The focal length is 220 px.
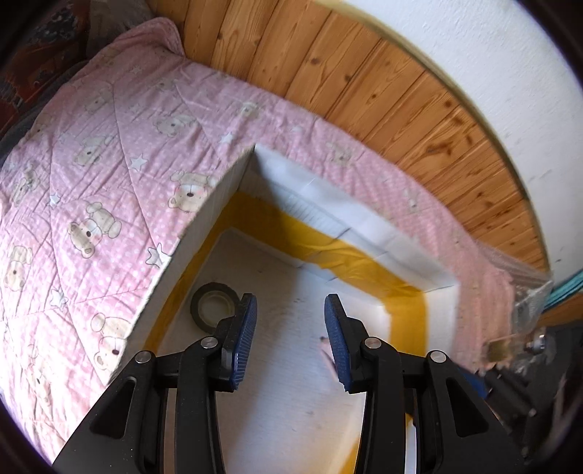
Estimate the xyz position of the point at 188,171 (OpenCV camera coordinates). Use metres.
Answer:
(-0.119, -0.084, 0.241)

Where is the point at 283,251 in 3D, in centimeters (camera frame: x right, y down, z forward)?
(-0.5, 1.0, 22.6)

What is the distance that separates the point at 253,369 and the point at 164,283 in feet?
0.47

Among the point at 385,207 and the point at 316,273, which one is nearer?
the point at 316,273

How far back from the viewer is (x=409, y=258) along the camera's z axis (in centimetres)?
16.7

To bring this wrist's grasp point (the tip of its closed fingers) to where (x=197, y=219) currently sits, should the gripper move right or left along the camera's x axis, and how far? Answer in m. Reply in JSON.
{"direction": "left", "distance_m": 0.043}

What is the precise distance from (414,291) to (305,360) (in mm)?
136

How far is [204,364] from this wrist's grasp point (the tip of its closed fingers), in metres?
0.07

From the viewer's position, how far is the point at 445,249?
396 mm

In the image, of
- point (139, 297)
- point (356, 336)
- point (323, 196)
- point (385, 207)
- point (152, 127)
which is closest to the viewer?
point (356, 336)

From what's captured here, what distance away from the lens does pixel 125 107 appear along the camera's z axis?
0.23 metres

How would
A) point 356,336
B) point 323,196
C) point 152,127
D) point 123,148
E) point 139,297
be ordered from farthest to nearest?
point 152,127
point 123,148
point 139,297
point 323,196
point 356,336

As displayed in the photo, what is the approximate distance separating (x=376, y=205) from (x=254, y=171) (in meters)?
0.26

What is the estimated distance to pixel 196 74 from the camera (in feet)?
1.03

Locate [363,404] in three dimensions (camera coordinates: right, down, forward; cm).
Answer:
(8.9, 19.5, 20.6)

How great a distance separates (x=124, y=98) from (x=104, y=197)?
201mm

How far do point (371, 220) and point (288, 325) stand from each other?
0.13 meters

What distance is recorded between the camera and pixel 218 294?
195 millimetres

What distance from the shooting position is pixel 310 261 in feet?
0.74

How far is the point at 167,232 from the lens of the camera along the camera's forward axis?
20.5 cm

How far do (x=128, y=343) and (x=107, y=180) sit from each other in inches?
8.76

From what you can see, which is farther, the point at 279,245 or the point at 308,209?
the point at 279,245

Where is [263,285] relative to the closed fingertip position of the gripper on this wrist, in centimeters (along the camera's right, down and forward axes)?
(-2.5, 1.0, 9.3)

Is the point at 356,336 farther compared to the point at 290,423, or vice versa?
the point at 290,423

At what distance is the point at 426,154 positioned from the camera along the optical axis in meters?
0.38

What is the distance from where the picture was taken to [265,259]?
23.4 cm

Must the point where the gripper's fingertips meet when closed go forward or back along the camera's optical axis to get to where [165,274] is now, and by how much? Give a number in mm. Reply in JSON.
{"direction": "back", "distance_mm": 45}
